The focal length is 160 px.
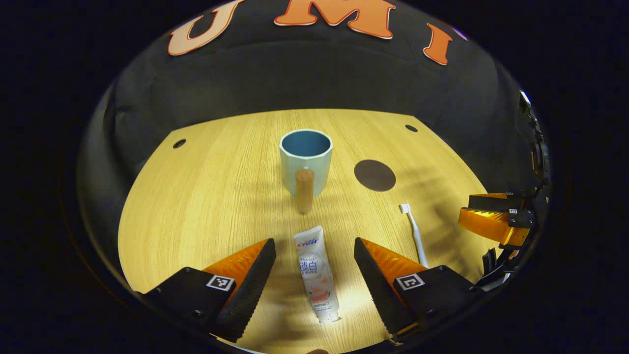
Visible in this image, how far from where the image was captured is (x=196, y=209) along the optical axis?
8.08 inches

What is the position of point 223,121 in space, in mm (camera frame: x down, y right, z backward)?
(-226, -314, -438)

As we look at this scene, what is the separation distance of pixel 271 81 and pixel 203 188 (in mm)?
409

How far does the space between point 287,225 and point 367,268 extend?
0.421ft

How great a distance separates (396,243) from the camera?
17.8cm

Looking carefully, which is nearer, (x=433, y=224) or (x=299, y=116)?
(x=433, y=224)

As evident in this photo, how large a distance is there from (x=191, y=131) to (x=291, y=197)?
0.498 meters

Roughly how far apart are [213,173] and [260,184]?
11.6cm

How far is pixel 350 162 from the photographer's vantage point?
0.966 ft

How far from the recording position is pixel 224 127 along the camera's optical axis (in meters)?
0.403

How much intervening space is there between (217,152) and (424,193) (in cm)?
45.8

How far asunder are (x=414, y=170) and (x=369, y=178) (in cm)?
12.4

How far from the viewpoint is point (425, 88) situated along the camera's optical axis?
40.4 centimetres

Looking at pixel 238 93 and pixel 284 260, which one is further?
pixel 238 93

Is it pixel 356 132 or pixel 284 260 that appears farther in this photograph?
pixel 356 132

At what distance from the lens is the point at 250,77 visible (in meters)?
0.367

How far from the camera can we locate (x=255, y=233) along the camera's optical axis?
0.614ft

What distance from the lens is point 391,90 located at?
43.6 centimetres

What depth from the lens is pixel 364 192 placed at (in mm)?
242

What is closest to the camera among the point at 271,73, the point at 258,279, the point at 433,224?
the point at 258,279

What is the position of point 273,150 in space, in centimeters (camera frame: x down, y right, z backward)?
(-6.7, -8.6, -31.6)

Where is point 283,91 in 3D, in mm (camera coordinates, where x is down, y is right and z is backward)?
(-326, -100, -432)

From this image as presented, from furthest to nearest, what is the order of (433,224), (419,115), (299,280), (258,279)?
(419,115) > (433,224) > (299,280) > (258,279)
